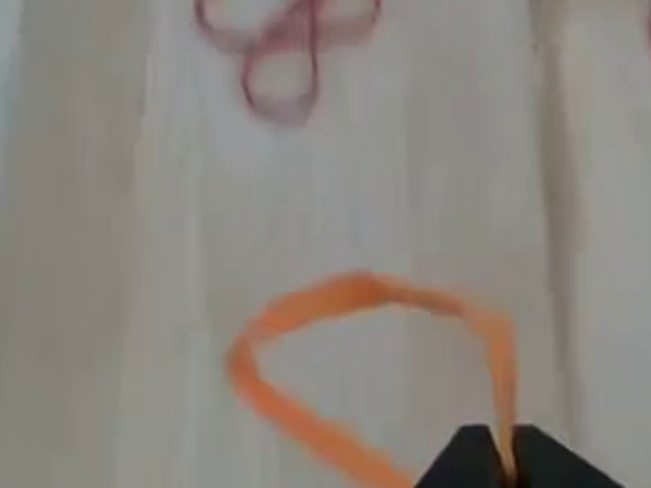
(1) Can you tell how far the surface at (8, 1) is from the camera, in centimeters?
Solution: 31.3 centimeters.
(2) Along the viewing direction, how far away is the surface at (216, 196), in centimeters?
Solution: Estimated at 27.7 centimeters.
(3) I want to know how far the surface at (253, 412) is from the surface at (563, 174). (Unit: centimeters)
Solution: Close to 13.0 centimeters.
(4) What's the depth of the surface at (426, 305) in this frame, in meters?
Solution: Roughly 0.257 meters.
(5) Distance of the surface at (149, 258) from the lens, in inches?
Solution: 10.6 inches from the camera.
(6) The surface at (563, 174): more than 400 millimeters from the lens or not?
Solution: no
